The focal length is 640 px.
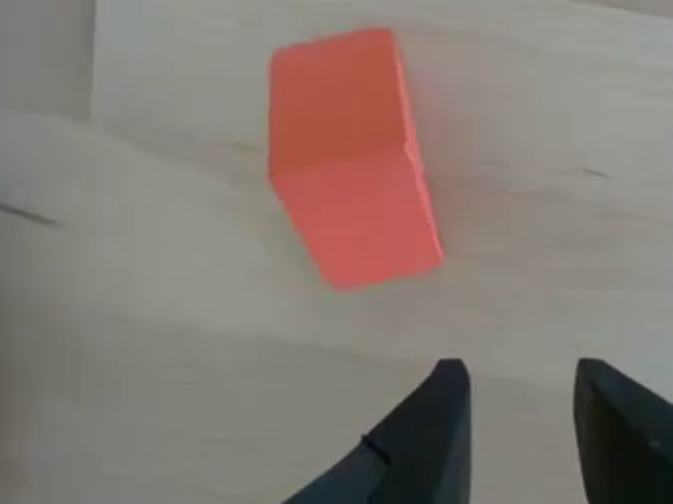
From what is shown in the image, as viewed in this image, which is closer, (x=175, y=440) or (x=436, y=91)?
(x=436, y=91)

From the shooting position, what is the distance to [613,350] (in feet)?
0.506

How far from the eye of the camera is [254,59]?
0.522 ft

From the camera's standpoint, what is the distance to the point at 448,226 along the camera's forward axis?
0.157m

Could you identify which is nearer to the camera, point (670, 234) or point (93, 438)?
point (670, 234)

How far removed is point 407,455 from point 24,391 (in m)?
0.150

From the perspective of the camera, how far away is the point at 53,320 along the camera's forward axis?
183 mm

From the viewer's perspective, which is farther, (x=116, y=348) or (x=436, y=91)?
(x=116, y=348)

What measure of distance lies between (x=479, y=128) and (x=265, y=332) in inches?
2.99

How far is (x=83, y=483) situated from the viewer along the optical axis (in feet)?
0.626

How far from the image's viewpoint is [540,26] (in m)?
0.144

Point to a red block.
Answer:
(354, 157)

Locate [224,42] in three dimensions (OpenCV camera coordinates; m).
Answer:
(-0.025, -0.050, 0.160)

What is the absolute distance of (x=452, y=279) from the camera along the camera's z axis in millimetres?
159

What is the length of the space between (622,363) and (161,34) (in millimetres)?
140

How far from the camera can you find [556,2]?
143 millimetres

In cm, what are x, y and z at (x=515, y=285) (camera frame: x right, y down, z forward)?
(4.5, 0.8, 15.6)

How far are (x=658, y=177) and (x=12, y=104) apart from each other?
0.522 ft
